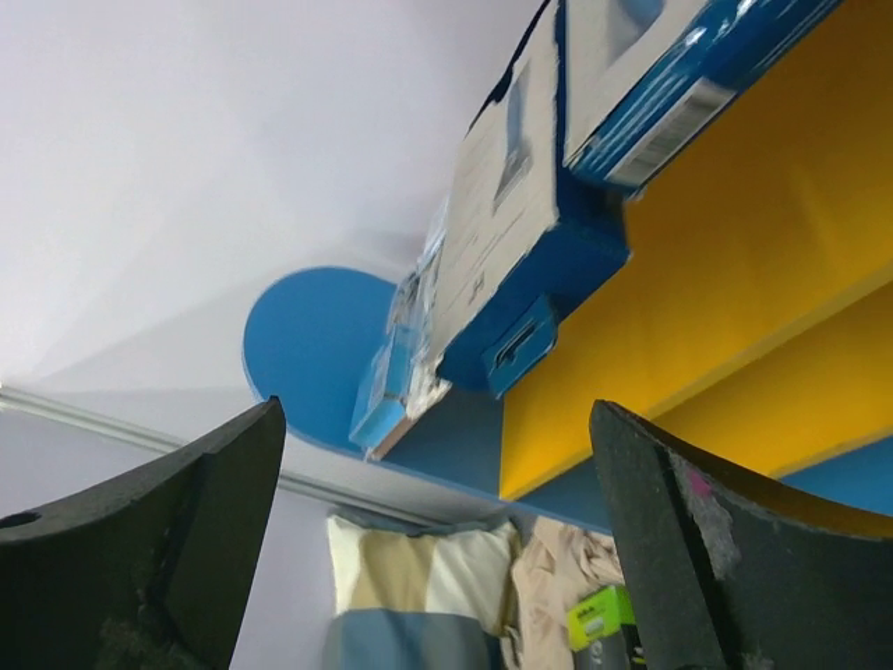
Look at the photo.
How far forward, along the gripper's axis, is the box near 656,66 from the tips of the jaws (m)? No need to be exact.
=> 0.08 metres.
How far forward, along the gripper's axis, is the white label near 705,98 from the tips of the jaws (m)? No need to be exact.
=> 0.07 metres.
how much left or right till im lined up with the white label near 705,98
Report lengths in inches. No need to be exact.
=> Right by 3 inches.
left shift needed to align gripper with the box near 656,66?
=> No.
